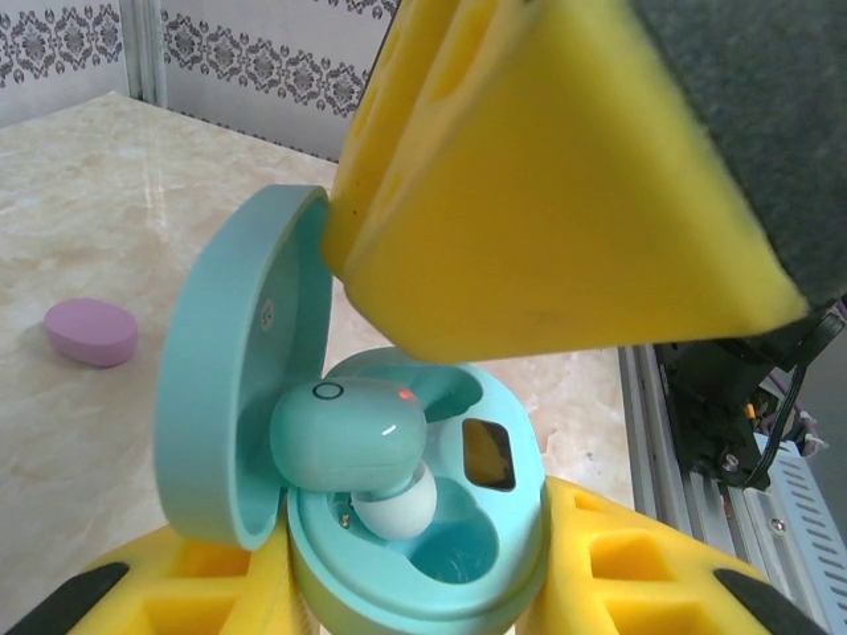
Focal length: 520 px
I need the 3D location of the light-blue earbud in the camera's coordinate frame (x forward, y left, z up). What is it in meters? 0.073, 0.010, -0.016
